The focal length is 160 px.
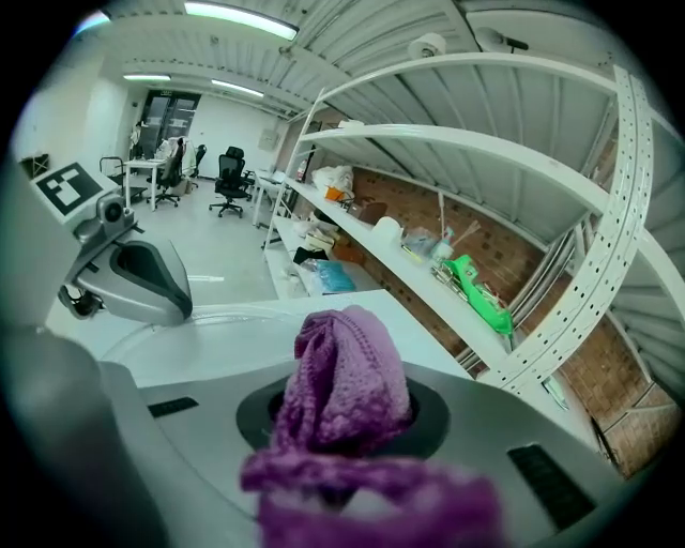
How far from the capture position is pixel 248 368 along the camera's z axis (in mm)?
107

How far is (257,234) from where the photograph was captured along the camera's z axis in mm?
2244

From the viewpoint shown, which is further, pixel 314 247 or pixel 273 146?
pixel 273 146

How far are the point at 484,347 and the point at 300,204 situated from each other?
270.3 centimetres

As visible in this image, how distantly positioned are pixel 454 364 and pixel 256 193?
4.36 m

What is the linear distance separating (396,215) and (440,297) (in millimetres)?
1018

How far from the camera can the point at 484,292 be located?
1.166ft

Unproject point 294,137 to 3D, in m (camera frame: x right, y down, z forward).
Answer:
(-1.268, -3.397, 3.146)

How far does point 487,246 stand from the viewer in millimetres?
741

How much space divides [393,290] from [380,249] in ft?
2.68

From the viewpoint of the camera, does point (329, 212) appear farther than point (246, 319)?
Yes

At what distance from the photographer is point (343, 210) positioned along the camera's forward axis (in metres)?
0.76

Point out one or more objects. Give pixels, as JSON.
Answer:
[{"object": "cloth", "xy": [346, 391]}]

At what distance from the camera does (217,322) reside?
123mm

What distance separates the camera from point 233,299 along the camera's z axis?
1245mm

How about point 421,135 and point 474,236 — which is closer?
point 421,135

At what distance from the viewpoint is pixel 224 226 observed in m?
2.06

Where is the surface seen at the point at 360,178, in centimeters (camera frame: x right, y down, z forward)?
(14.1, -100.9, 151.7)
